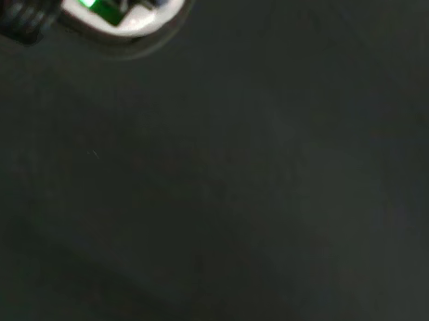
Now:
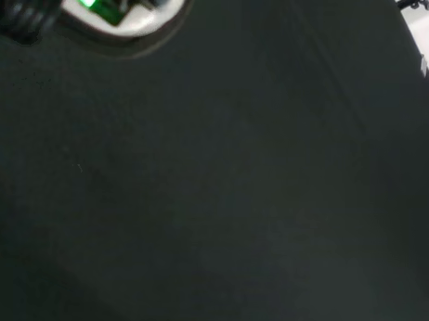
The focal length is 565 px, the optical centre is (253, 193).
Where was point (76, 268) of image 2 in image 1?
[103, 260]
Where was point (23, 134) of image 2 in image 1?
[30, 131]
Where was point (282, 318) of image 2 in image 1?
[327, 287]
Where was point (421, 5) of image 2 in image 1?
out of view
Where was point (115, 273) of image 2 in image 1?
[144, 260]
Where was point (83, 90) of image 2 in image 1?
[87, 79]
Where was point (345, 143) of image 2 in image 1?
[374, 100]
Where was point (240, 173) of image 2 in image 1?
[263, 144]
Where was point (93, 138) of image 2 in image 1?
[104, 127]
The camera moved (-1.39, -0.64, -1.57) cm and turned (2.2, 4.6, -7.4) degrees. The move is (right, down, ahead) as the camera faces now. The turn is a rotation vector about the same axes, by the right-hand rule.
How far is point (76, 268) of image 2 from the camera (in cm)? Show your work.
Match in image 1: (103, 260)
Lens distortion: small
With the camera's turn undone = (103, 260) rotated by (-2.2, -4.6, 7.4) degrees = (43, 261)
Parallax in x = 43 − 76 = -33 px
Pixels from centre = 43 − 253 = -210 px
Depth = (focal length × move right − pixels from centre × move ahead) / parallax = (565 × (-1.39) − (-210) × (-1.57)) / (-33) = (-785.35 − 329.7) / (-33) = -1115.05 / (-33) = 33.8 cm
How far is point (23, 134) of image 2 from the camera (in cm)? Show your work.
Match in image 1: (30, 131)
Lens distortion: small
With the camera's turn undone = (30, 131) rotated by (-2.2, -4.6, 7.4) degrees = (-14, 119)
Parallax in x = -14 − 23 = -37 px
Pixels from centre = -14 − 253 = -267 px
Depth = (focal length × move right − pixels from centre × move ahead) / parallax = (565 × (-1.39) − (-267) × (-1.57)) / (-37) = (-785.35 − 419.19) / (-37) = -1204.54 / (-37) = 32.6 cm
